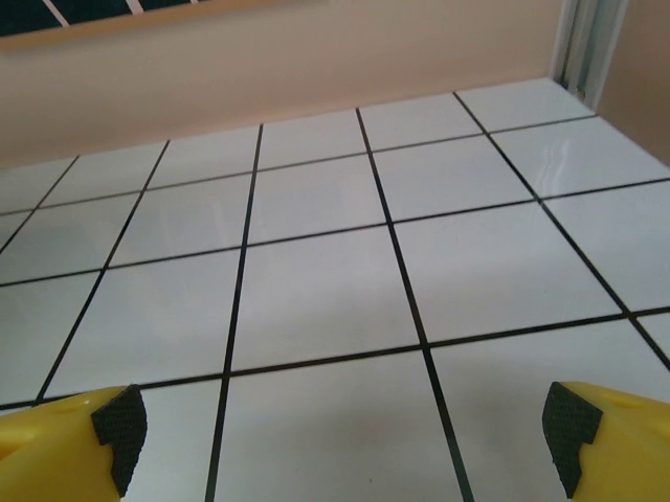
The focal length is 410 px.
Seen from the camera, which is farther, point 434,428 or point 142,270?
point 142,270

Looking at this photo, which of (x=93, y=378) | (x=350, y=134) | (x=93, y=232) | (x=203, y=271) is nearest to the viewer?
(x=93, y=378)

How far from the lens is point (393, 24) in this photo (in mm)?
411

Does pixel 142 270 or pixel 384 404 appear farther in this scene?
pixel 142 270

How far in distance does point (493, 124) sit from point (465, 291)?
20.1 centimetres

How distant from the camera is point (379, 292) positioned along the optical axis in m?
0.233

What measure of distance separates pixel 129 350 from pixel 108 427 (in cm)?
16.3

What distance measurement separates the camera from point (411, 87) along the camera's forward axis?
1.482ft

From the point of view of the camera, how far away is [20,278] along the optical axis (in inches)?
11.45

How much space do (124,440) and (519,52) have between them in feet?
1.629

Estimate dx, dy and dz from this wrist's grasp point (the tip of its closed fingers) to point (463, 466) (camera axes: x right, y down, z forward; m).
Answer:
(0.048, 0.048, 0.066)

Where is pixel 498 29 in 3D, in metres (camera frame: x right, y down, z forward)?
(0.169, -0.233, 0.422)

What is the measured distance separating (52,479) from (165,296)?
199 millimetres

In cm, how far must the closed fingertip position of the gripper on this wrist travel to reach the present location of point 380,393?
10.0

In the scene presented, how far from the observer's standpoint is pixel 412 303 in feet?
0.734

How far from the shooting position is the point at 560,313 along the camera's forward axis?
0.205 meters

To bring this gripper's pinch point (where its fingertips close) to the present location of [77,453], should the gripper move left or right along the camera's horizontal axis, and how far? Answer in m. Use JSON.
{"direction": "left", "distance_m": 0.047}

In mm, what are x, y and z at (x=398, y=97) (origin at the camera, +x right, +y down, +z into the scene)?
(70, -175, 457)

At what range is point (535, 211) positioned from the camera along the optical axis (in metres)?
0.265

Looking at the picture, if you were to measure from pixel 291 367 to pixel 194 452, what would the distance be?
0.185 ft

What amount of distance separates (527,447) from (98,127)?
0.499m

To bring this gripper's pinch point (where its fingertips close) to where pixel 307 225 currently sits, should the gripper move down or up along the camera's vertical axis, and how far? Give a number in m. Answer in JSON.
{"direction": "up", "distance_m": 0.055}

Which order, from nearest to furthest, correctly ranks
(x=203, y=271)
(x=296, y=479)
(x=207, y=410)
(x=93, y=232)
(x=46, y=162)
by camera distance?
1. (x=296, y=479)
2. (x=207, y=410)
3. (x=203, y=271)
4. (x=93, y=232)
5. (x=46, y=162)

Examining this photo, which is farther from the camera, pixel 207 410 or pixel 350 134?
pixel 350 134

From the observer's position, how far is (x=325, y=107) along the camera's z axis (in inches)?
17.89

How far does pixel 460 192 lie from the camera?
0.291 metres

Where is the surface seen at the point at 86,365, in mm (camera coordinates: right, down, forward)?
(-136, 60, 224)
